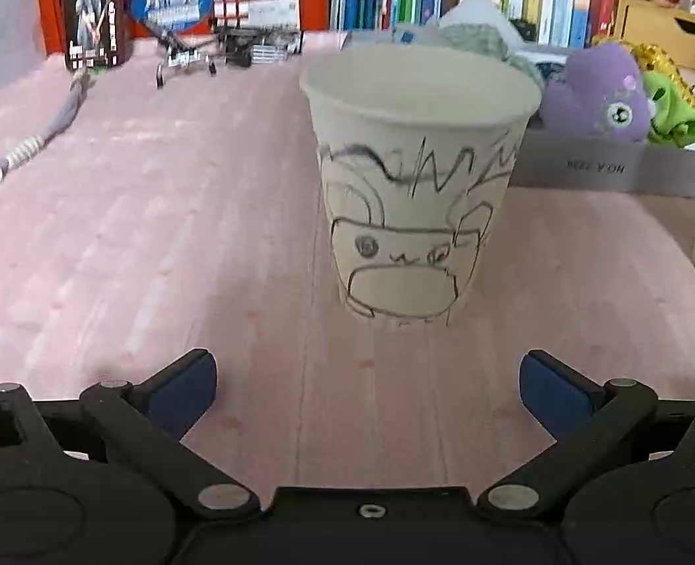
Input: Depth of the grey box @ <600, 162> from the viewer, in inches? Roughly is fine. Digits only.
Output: 10
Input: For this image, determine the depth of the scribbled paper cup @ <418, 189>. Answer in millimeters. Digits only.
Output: 135
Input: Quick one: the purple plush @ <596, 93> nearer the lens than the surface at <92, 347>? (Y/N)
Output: N
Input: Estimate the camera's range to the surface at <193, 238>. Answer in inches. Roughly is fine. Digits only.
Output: 9
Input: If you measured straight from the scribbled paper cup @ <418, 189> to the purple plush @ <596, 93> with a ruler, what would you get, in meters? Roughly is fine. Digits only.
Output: 0.19
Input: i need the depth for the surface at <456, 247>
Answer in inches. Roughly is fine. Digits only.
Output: 6
